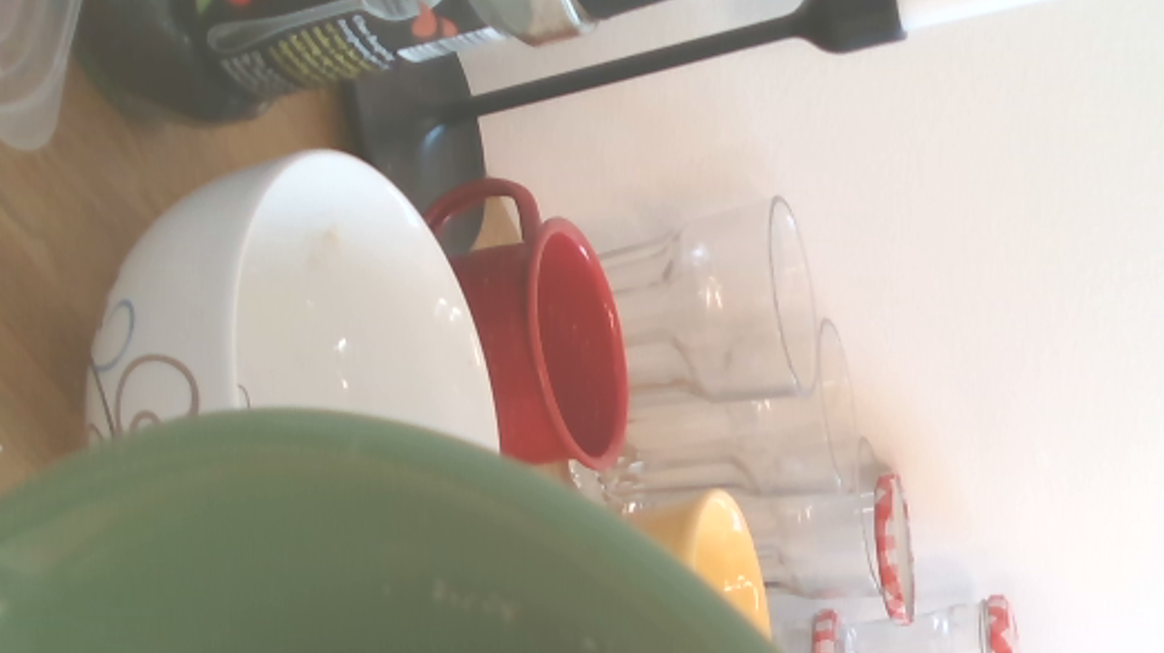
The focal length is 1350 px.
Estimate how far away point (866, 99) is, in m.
0.609
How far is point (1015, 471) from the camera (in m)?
0.671
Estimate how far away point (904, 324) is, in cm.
65.1
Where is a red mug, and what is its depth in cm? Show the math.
Location: (560, 337)
Edges: (495, 180), (586, 464)
Size in pixels = sqrt((586 - 495)^2 + (464 - 180)^2) = 298 px
Physical size: about 10.8 cm
Depth = focal length * physical size / size in pixels = 1350 * 10.8 / 298 = 48.9 cm
